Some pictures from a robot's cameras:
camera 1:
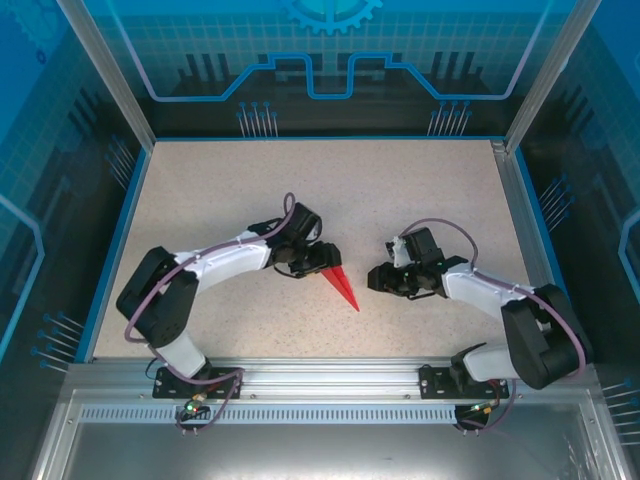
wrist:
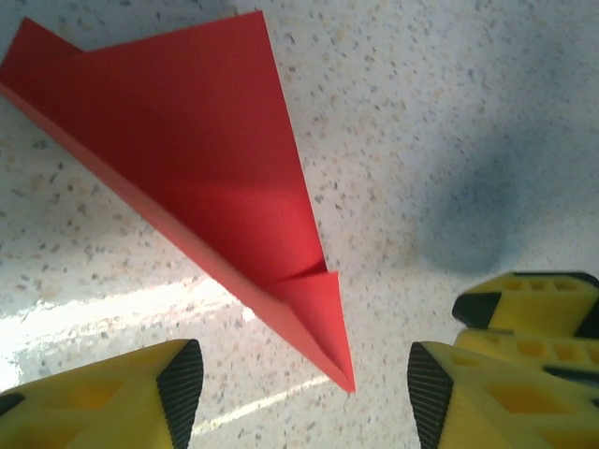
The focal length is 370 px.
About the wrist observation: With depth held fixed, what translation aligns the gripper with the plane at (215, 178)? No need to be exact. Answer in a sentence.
3 centimetres to the left and 3 centimetres up should do it.

